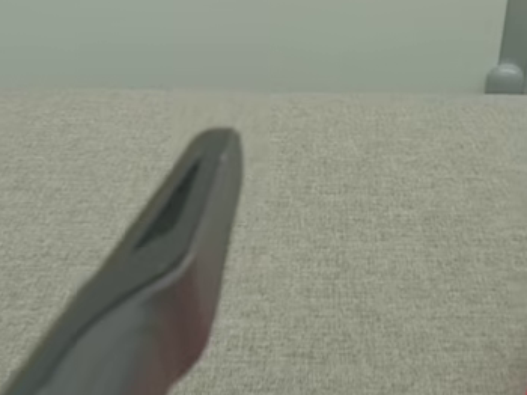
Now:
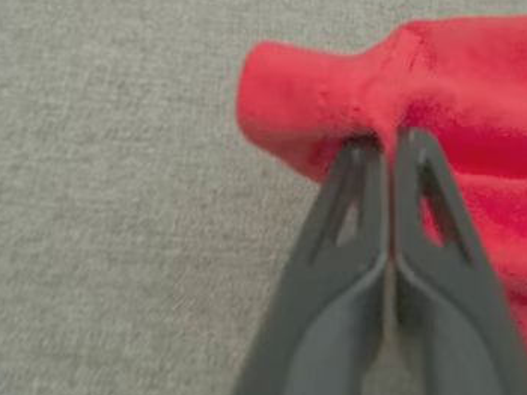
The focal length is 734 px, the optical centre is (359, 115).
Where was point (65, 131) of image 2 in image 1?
[215, 389]
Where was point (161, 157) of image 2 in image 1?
out of view
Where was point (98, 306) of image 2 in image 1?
out of view
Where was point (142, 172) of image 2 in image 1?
out of view
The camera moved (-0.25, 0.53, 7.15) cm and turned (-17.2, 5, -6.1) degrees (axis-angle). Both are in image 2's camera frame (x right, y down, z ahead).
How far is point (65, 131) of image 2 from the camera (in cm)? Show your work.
Same point in image 1: (215, 389)
Lens distortion: small
Corrected for the turn = (215, 389) rotated by (17.2, -5, 6.1) degrees = (142, 141)
Shift in x = 142 - 65 = 77 px
Pixels from centre = 142 - 359 = -217 px
Depth = (focal length × move right - pixels from centre × move ahead) / shift = (734 × (-0.25) - (-217) × 7.15) / 77 = (-183.5 - (-1551.55)) / 77 = 1368.05 / 77 = 17.8 cm
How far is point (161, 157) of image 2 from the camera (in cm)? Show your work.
Same point in image 1: out of view, so can't triangulate
Estimated depth ≈ 17.9 cm
